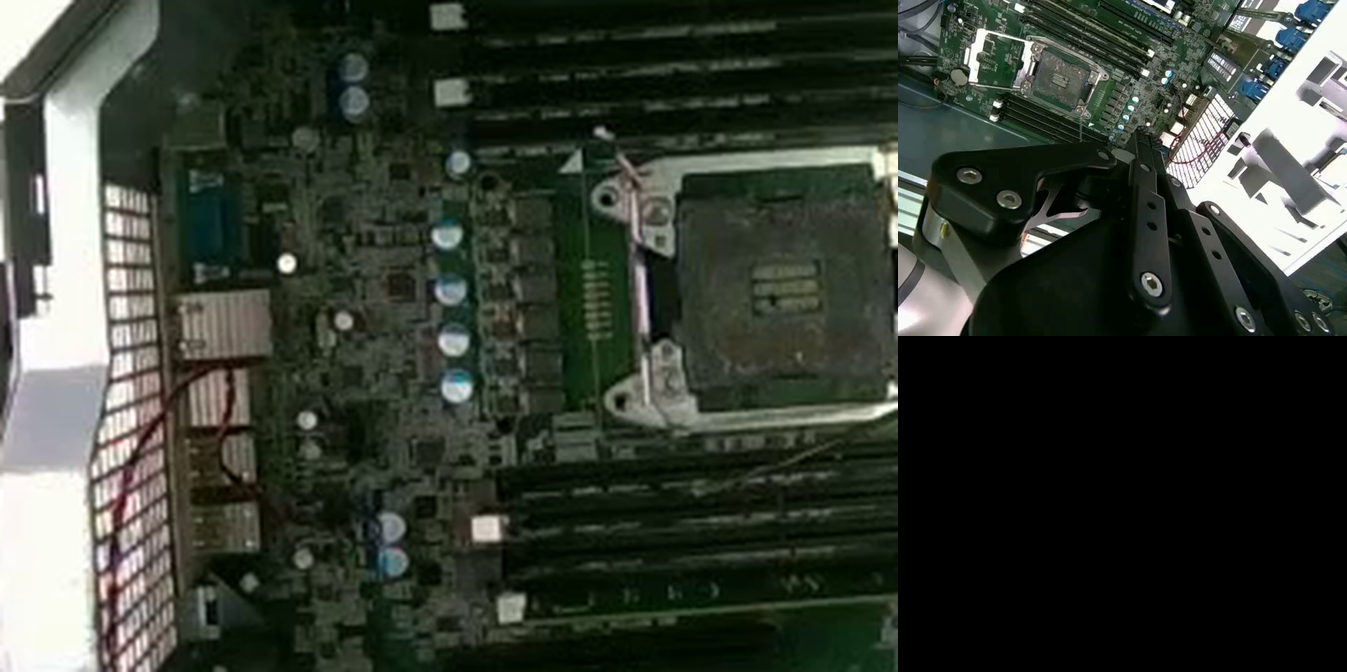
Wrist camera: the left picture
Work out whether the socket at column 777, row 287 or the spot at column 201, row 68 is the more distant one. The socket at column 777, row 287.
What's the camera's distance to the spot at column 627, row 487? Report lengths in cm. 36.3 cm.
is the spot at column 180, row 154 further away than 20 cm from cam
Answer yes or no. Yes.
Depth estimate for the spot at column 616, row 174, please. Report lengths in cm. 36.0 cm.
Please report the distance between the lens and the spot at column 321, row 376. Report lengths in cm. 36.4 cm.
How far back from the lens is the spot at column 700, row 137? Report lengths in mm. 359 mm.
